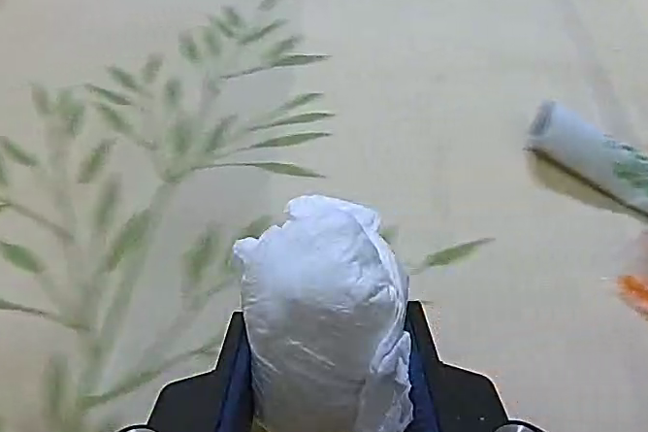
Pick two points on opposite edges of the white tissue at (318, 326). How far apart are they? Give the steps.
Actual span ≈ 2.8 cm
Edges: (249, 337), (404, 313)
Span in pixels = sqrt((404 - 249)^2 + (337 - 313)^2) = 157 px
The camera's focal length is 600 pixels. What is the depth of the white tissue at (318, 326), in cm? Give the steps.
Depth = focal length * actual span / span in pixels = 600 * 2.8 / 157 = 10.7 cm
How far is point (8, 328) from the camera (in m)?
0.14
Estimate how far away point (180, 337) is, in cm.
14.4
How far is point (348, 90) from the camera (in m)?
0.21
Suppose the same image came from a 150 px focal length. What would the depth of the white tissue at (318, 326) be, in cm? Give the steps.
Depth = focal length * actual span / span in pixels = 150 * 2.8 / 157 = 2.7 cm
